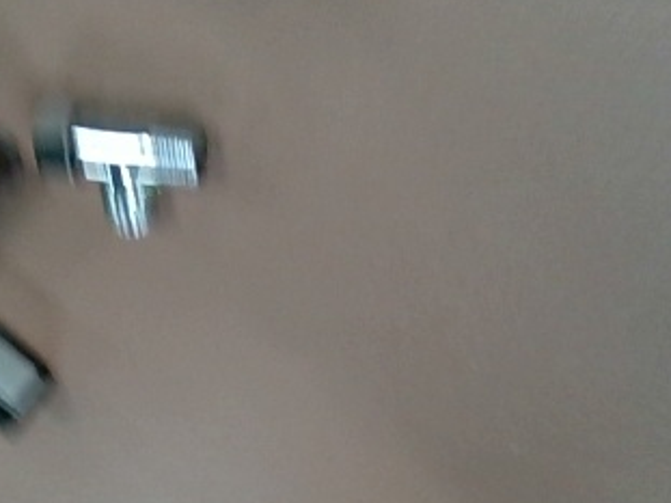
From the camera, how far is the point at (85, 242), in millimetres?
~326 mm
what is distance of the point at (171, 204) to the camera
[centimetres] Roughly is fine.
~31 cm
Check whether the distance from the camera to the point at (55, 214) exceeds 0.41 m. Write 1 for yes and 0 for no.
0
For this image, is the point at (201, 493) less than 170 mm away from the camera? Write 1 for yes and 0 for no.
0
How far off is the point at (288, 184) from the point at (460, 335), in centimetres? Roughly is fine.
~8 cm
